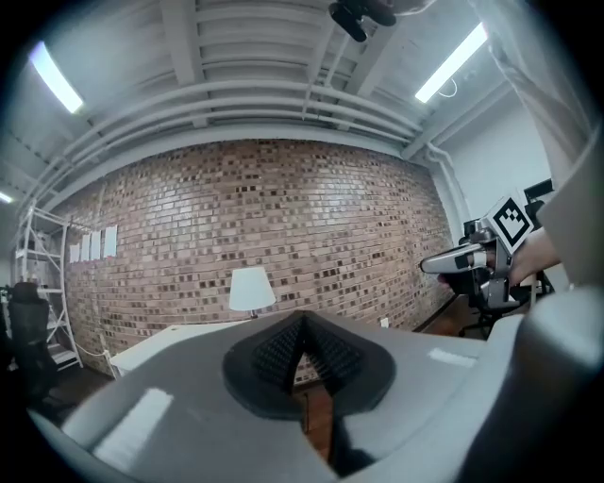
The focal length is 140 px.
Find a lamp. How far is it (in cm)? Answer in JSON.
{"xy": [252, 294], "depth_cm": 54.8}
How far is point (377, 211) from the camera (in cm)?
139.7
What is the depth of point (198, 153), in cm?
106.6
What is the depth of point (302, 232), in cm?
115.1
